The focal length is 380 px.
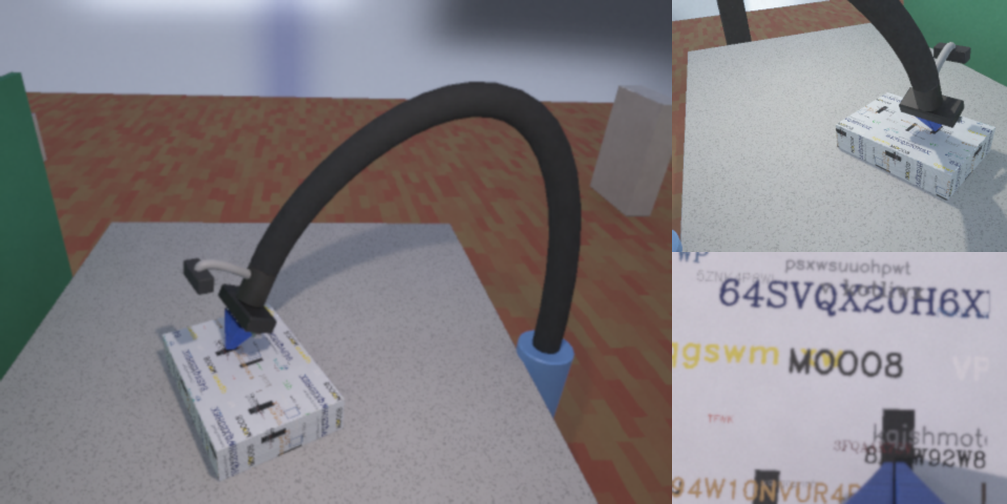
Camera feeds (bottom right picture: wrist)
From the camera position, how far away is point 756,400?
0.136 m

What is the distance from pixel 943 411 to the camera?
0.416 ft

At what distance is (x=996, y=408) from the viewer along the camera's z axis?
0.124 metres

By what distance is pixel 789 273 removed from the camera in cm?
13.3

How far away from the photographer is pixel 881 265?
12.8 centimetres

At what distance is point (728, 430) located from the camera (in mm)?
137

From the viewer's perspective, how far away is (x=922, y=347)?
127 mm

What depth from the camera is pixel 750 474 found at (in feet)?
0.448
